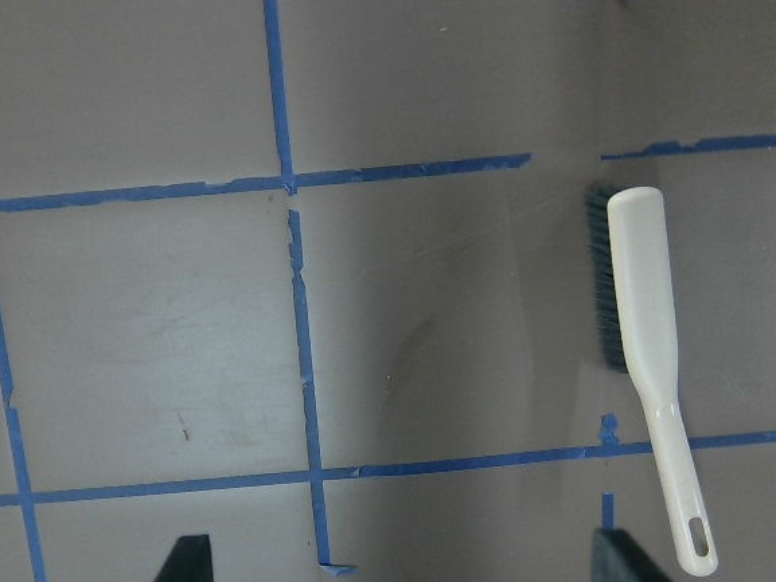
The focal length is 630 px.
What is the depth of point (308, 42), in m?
0.455
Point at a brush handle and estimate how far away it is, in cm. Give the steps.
Pixel: (636, 211)
Endpoints: (630, 190), (688, 571)
Apparent span = √((688 - 630)² + (571 - 190)²) = 385 px
Physical span ≈ 27.6 cm
Depth = focal length · physical span / apparent span = 630 · 27.6 / 385 = 45.2 cm
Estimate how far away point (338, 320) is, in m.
0.501
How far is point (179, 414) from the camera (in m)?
0.517
